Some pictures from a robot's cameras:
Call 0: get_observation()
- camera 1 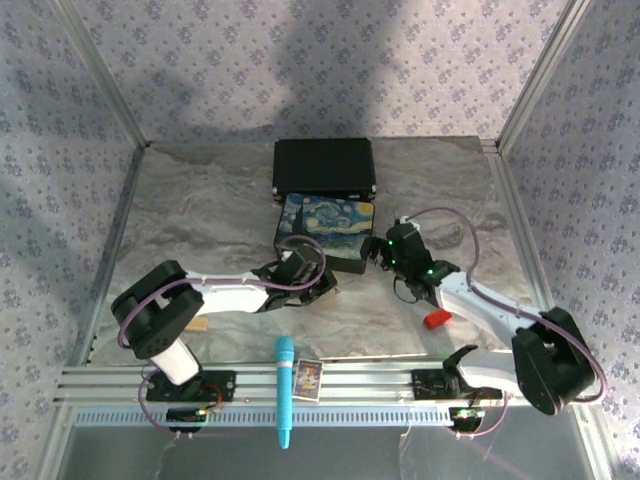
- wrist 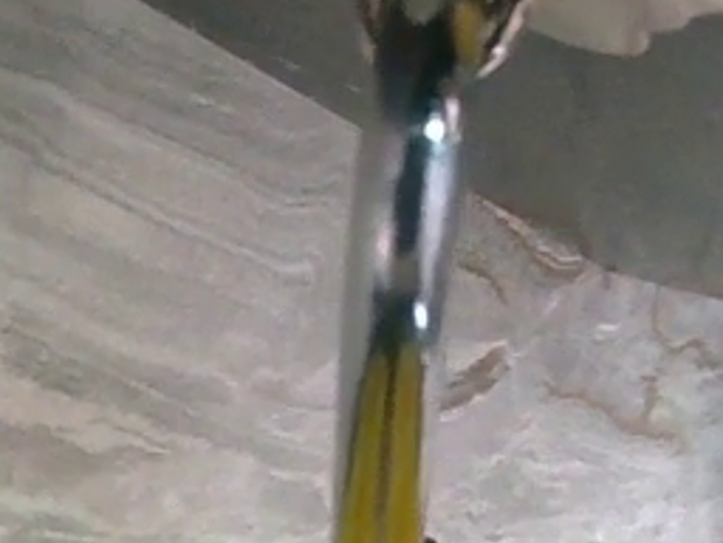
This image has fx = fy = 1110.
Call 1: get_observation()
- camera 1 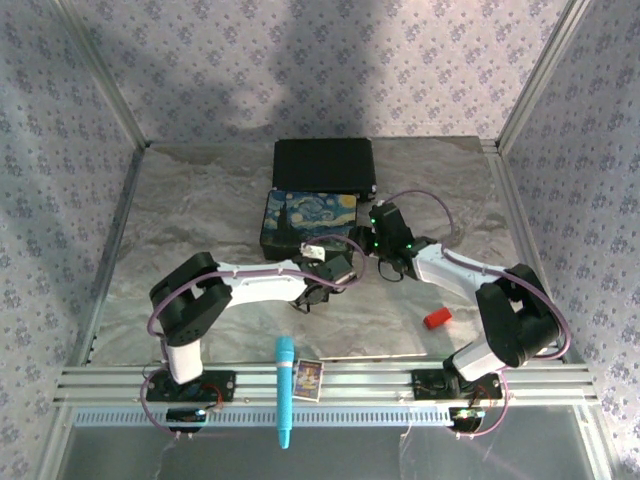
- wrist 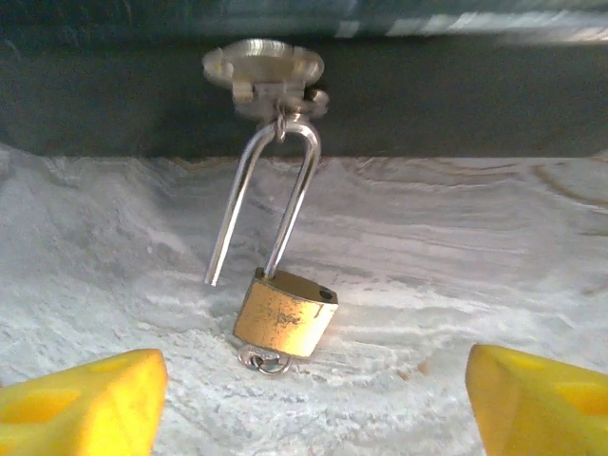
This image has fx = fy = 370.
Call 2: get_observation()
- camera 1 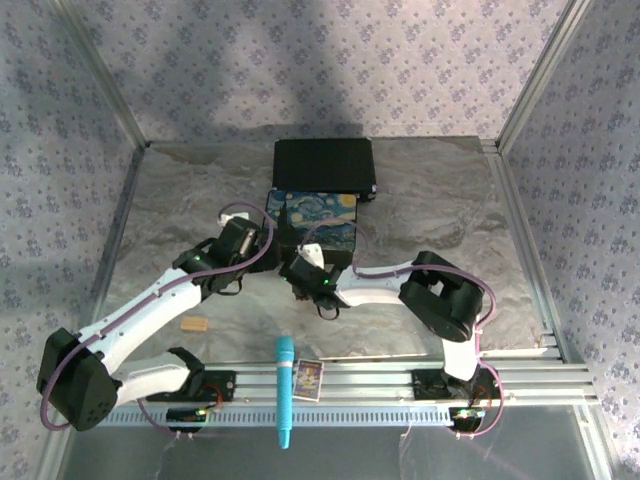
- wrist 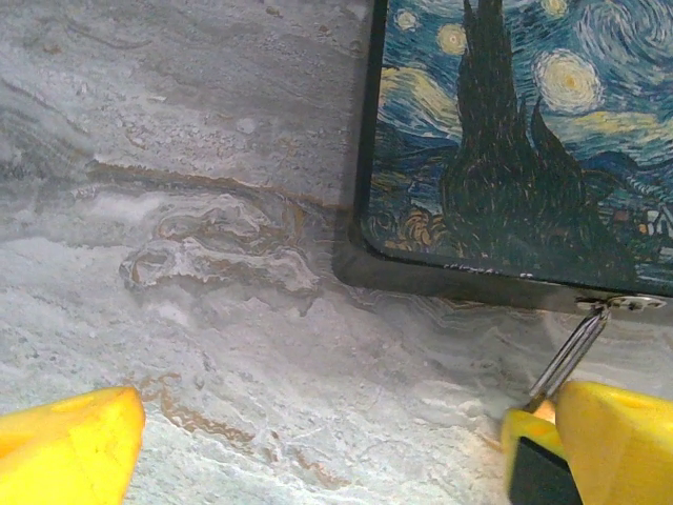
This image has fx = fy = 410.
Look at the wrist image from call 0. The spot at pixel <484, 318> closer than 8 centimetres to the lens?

No.

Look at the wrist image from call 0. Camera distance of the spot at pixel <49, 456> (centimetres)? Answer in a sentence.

Its depth is about 10.8 centimetres.

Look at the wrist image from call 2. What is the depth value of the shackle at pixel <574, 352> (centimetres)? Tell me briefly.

Maybe 20.2 centimetres.

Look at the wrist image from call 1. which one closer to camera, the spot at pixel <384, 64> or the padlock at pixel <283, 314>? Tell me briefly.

The spot at pixel <384, 64>, I think.

